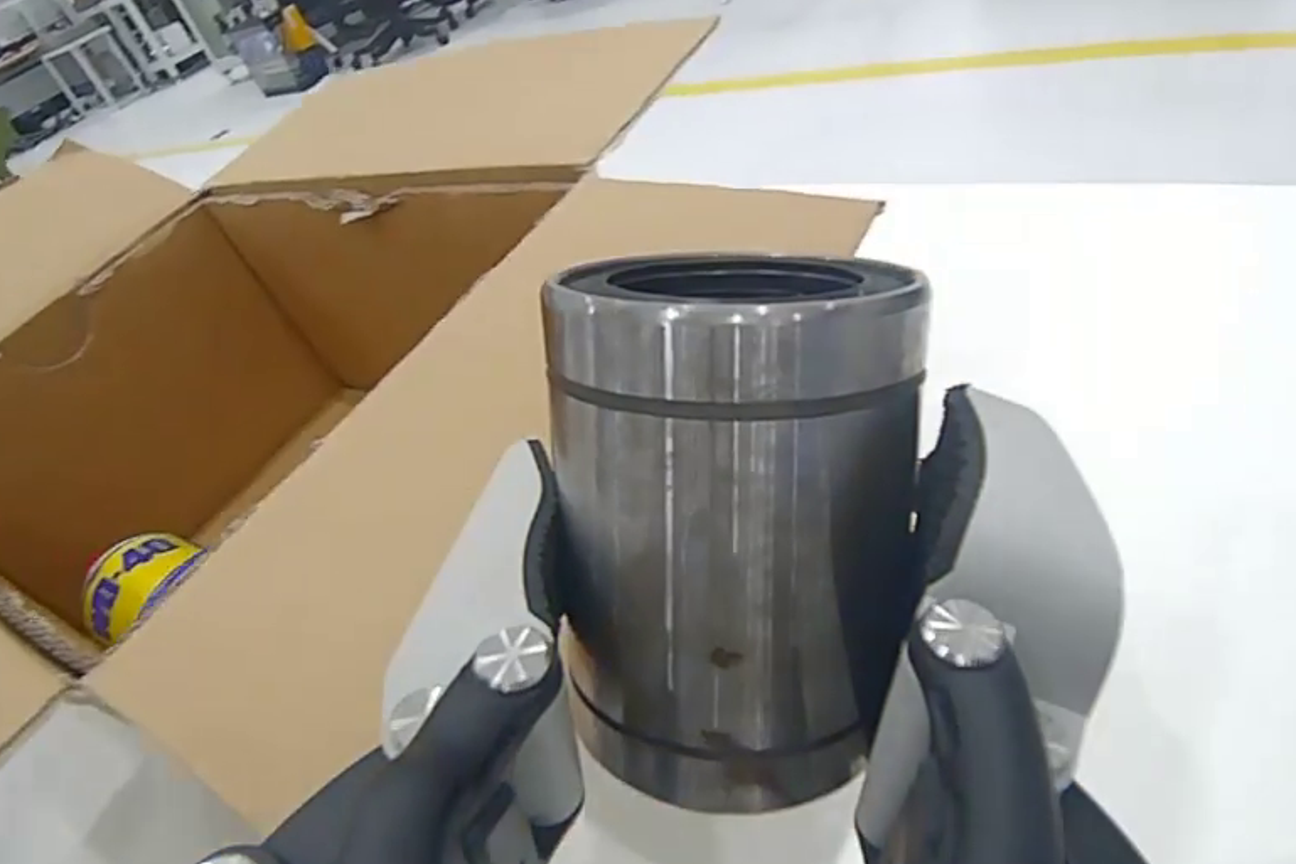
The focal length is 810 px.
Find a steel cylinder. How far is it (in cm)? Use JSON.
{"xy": [733, 504], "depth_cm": 9.6}
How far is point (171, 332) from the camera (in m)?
0.46
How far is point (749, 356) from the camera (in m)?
0.09
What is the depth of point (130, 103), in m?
5.32
